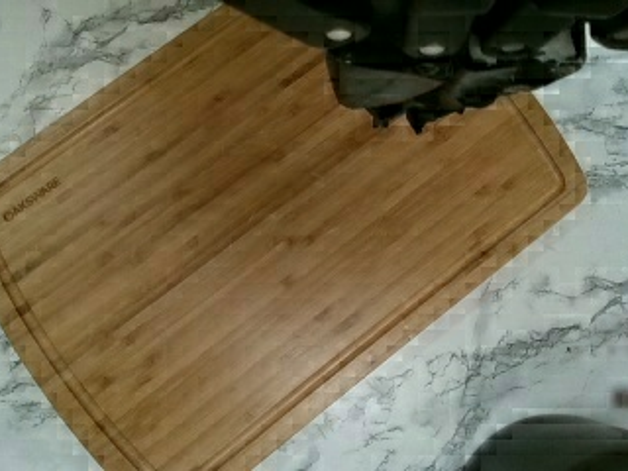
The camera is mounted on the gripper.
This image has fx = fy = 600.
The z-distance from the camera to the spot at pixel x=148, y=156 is 46.0 centimetres.
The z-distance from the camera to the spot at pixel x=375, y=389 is 45.2 centimetres.
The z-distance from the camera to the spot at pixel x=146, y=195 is 45.5 centimetres.
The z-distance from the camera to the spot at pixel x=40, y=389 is 43.8 centimetres.
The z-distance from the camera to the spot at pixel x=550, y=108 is 49.3 centimetres.
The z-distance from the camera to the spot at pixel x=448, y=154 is 46.5 centimetres.
